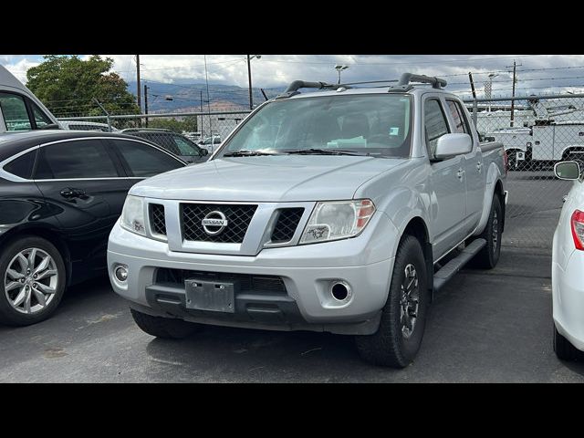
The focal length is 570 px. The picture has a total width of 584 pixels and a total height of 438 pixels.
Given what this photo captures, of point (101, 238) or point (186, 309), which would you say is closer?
point (186, 309)

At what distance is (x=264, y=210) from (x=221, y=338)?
1.53 metres

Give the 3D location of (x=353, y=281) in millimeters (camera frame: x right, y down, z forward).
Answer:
(341, 346, 3164)

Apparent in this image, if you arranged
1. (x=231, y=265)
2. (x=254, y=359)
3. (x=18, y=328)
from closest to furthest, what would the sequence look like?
(x=231, y=265)
(x=254, y=359)
(x=18, y=328)

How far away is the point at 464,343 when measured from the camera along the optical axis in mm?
4176

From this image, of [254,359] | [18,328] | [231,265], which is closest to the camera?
[231,265]

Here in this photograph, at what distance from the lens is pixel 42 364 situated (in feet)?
13.2

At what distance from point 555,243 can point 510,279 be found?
2.33 meters

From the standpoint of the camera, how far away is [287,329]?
11.2 ft

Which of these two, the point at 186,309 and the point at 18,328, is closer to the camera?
the point at 186,309

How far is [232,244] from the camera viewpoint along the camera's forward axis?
332 centimetres

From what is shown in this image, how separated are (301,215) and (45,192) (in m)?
2.86

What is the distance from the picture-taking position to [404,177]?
3.81m

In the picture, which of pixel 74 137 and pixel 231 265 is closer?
pixel 231 265

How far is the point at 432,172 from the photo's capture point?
430cm

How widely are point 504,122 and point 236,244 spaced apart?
24385 millimetres

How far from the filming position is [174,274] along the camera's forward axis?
3.59m

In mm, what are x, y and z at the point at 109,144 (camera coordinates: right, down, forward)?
(-1899, -776, 5957)

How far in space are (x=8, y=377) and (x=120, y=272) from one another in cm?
105

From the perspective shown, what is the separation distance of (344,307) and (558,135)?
53.2 ft

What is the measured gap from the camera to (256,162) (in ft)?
13.7

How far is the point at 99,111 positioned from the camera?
39406mm

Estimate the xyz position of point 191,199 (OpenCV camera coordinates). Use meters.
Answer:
(-0.61, -0.12, 3.48)
